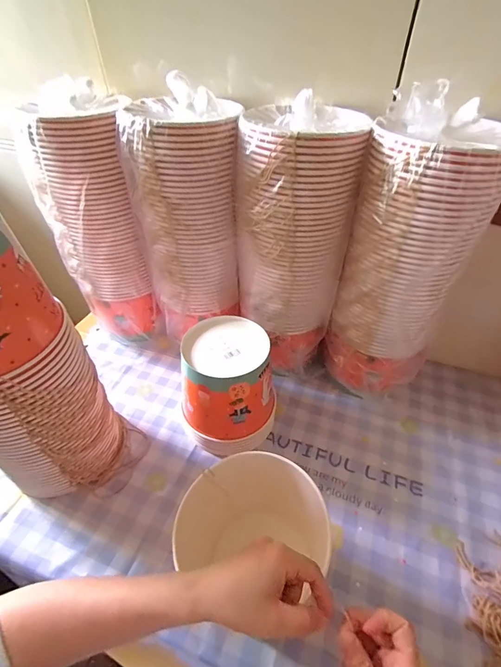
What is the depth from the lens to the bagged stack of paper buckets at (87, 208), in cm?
59.6
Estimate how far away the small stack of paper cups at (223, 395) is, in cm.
54.5
